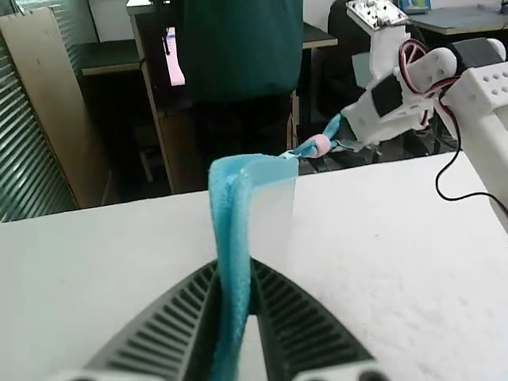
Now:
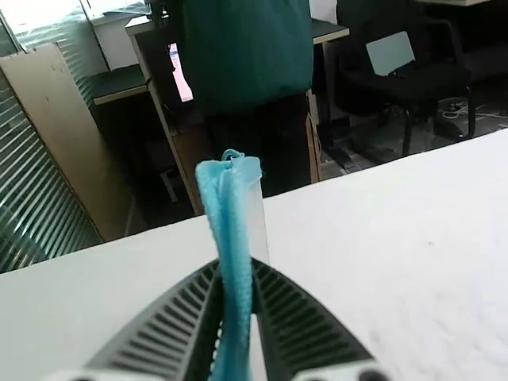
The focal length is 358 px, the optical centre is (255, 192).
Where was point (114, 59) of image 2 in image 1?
[105, 31]
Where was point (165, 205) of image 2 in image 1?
[140, 183]
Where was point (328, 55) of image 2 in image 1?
[315, 61]
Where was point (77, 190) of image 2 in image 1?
[59, 157]
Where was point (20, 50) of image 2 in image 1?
[17, 11]
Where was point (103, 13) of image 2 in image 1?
out of view
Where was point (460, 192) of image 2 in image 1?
[408, 198]
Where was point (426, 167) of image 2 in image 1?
[384, 175]
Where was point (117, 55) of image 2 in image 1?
[110, 28]
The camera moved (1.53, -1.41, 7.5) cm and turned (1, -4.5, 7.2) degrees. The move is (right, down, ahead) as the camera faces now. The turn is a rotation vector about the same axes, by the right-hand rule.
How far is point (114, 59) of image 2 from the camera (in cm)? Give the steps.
Match in image 1: (105, 31)
Lens distortion: small
Without the rotation = (105, 31) rotated by (-1, 4.5, -7.2) degrees = (120, 61)
Disparity in x = 120 − 114 = 6 px, too small to triangulate
Depth ≈ 224.3 cm
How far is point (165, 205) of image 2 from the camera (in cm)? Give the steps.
Match in image 1: (140, 183)
Lens distortion: small
Without the rotation = (140, 183) rotated by (-1, 4.5, -7.2) degrees = (170, 202)
Disparity in x = 170 − 165 = 5 px, too small to triangulate
Depth ≈ 208.6 cm
